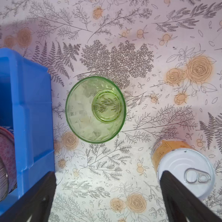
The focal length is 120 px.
Compared with the jaws, the yellow pull-tab can at (184, 168) is off to the right.
The remaining forward travel before the fingers are even with the yellow pull-tab can at (184, 168) is 0.059 metres.
